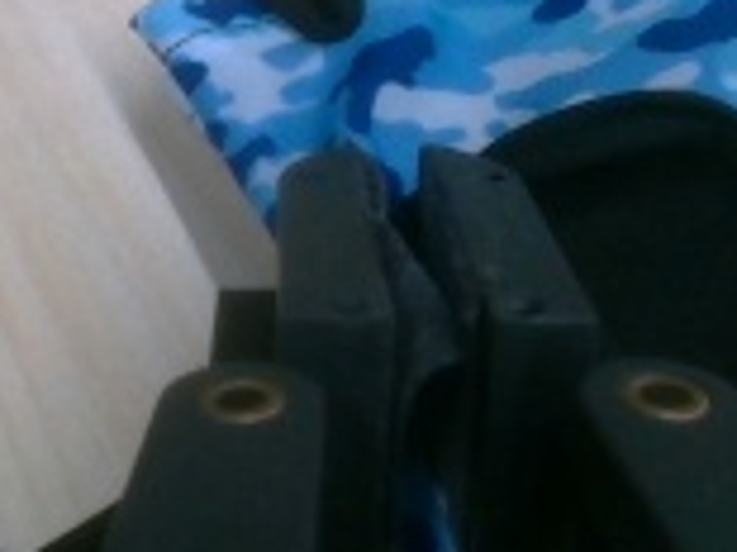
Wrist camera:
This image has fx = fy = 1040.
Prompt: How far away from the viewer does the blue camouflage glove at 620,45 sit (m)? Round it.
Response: around 0.14 m

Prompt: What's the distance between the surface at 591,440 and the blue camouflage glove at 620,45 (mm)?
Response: around 78 mm

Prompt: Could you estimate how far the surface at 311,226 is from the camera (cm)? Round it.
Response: around 9 cm

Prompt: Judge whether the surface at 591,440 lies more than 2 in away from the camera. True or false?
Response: true

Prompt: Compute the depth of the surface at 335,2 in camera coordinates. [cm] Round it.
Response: around 12 cm

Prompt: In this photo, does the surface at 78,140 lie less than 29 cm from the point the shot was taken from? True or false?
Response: true

